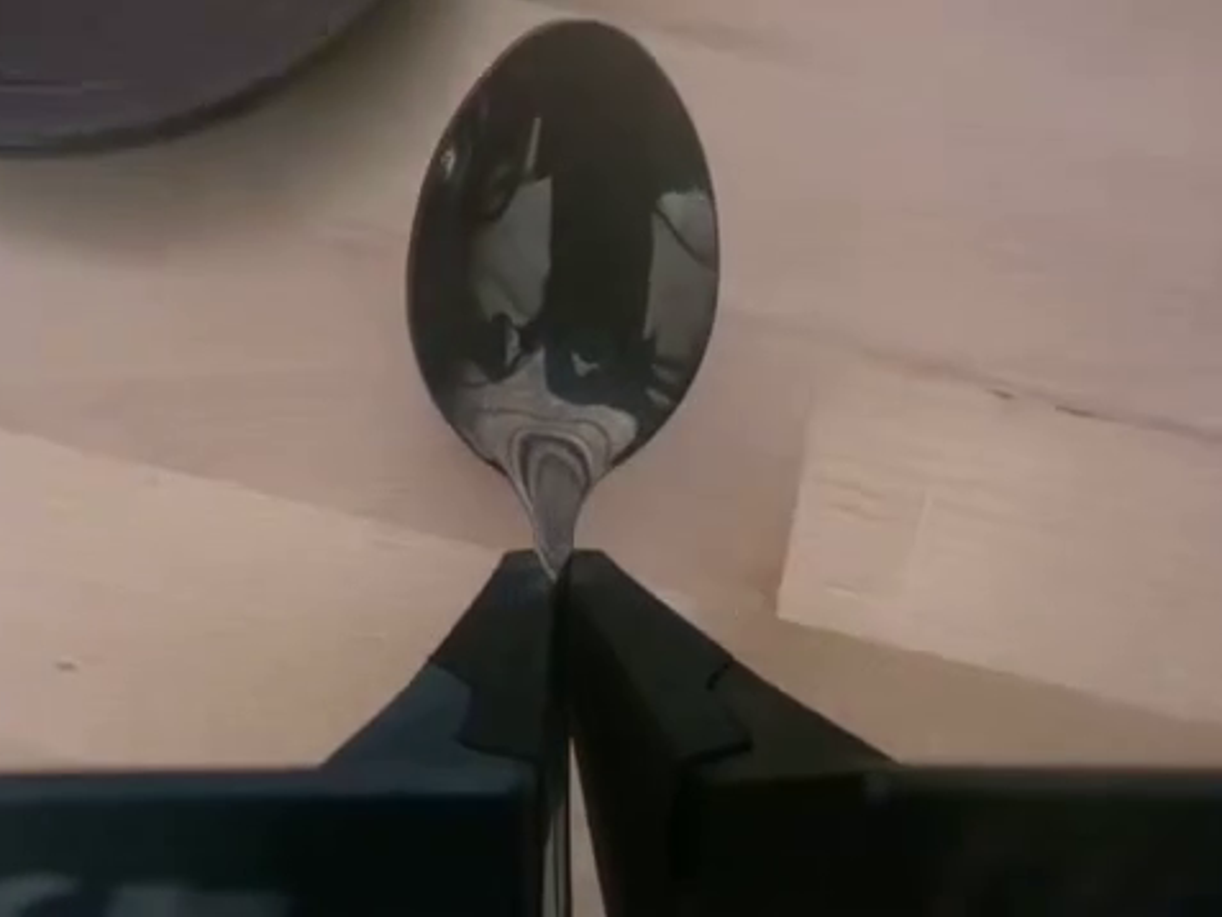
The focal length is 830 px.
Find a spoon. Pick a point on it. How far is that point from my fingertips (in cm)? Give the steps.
Where the fingertips would meet: pixel (571, 596), depth: about 10.9 cm
Spoon: pixel (564, 252), depth: about 10.7 cm
Ahead = object depth - fingertip depth = 10.7 - 10.9 = -0.2 cm
Right of the fingertips: about -0.1 cm
Down from the fingertips: about -4.4 cm
Total distance = sqrt(ahead^2 + right^2 + down^2) = sqrt((-0.2)^2 + (-0.1)^2 + (-4.4)^2) = 4.4 cm
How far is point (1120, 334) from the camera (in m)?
0.127
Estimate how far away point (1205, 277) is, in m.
0.128
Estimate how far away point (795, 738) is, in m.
0.060
